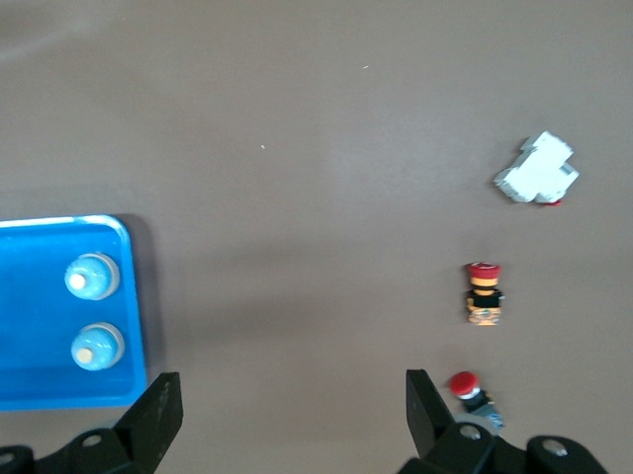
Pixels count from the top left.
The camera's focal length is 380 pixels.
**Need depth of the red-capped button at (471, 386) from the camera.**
That's 0.495 meters.

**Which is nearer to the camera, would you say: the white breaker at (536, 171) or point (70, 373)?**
The white breaker at (536, 171), I think.

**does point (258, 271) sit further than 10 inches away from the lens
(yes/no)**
Yes

